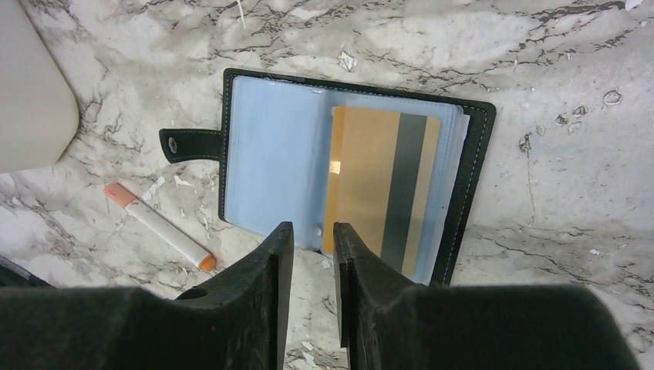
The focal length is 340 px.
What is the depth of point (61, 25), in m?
0.28
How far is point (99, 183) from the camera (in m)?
0.30
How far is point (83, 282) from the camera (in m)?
0.35
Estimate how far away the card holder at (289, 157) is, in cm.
19.8
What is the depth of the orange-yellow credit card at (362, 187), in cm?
18.2
